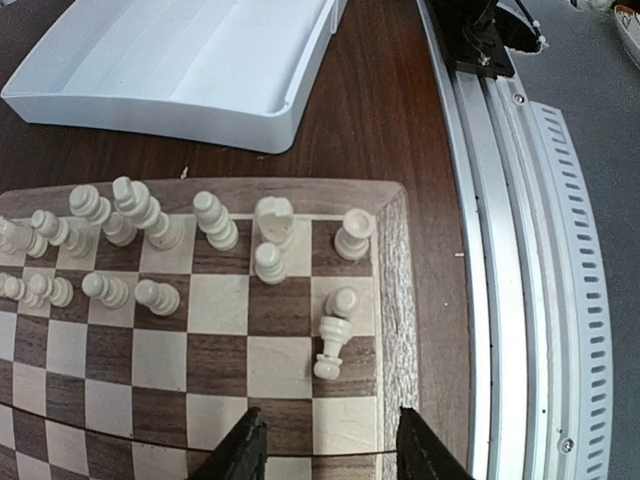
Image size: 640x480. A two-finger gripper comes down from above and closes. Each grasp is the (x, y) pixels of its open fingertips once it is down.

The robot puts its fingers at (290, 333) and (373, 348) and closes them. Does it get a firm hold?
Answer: Yes

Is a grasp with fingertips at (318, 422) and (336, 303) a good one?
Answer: No

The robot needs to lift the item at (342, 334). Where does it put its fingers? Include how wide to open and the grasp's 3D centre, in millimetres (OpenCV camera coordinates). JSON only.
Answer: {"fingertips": [[295, 322], [370, 342]], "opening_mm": 36, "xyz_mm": [2, 39, 153]}

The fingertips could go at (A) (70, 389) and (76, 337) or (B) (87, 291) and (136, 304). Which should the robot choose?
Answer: B

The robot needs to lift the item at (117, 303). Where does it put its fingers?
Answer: [[107, 319], [118, 265]]

